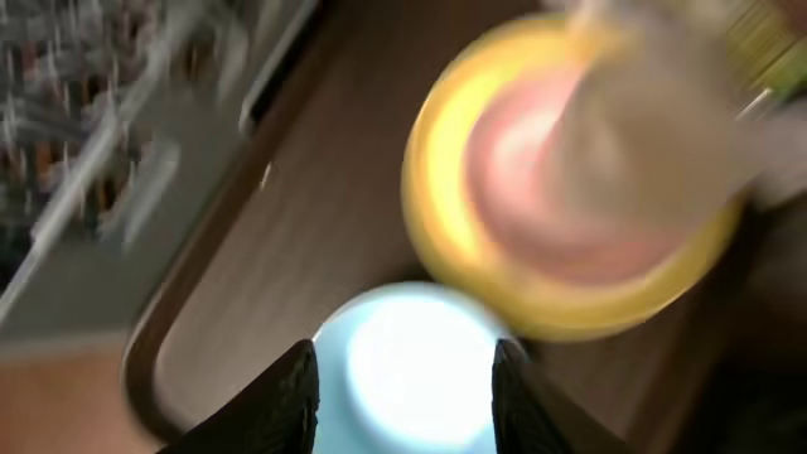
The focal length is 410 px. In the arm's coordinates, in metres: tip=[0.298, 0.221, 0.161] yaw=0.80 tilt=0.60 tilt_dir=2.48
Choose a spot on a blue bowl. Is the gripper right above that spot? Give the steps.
Blue bowl: pixel (410, 365)
Where the gripper would land: (419, 327)
Offset right in the picture ≈ -0.006 m
Offset up in the picture ≈ -0.023 m
Picture right, in the arm's axes = (cos(yaw), sin(yaw)) = (cos(0.80), sin(0.80)) = (0.697, 0.717)
Picture up, in the arm's axes = (-sin(yaw), cos(yaw)) = (-0.717, 0.697)
Move = offset right * picture right + offset up * picture up = -0.006 * (0.697, 0.717) + (-0.023) * (-0.717, 0.697) = (0.012, -0.020) m
New position = tip + move = (0.298, 0.221) + (0.012, -0.020) = (0.310, 0.201) m
Length of the move = sqrt(0.012^2 + (-0.020)^2) = 0.023 m
Lined up (within 0.02 m)? 0.023 >= 0.02, so no
